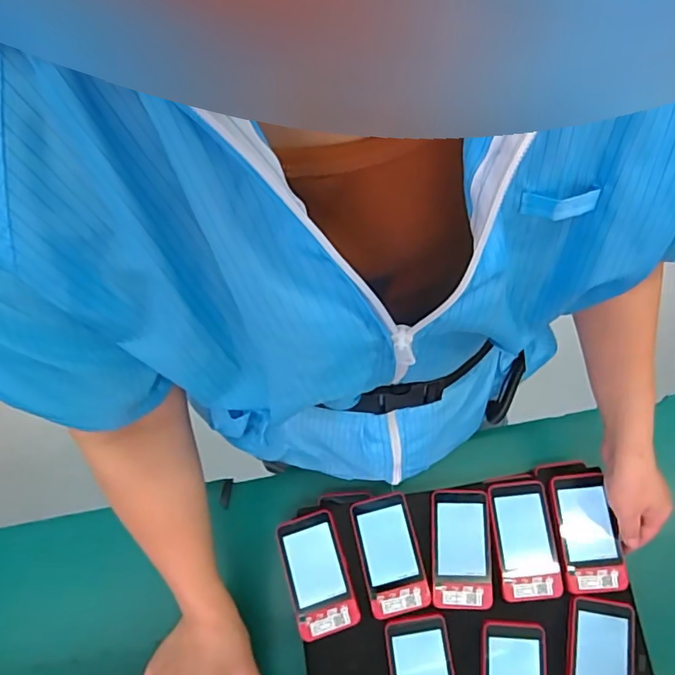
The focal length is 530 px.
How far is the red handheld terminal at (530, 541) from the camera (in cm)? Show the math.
Edge pixels: (518, 480), (534, 600)
Physical size ~ 12.8 cm
Size in the image = sqrt((534 - 518)**2 + (600 - 480)**2) = 121 px
Depth = focal length * physical size / size in the image = 530 * 12.8 / 121 = 56.1 cm
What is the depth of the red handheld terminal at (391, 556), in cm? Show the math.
Edge pixels: (375, 497), (404, 614)
Physical size ~ 12.8 cm
Size in the image = sqrt((404 - 375)**2 + (614 - 497)**2) = 121 px
Depth = focal length * physical size / size in the image = 530 * 12.8 / 121 = 56.1 cm
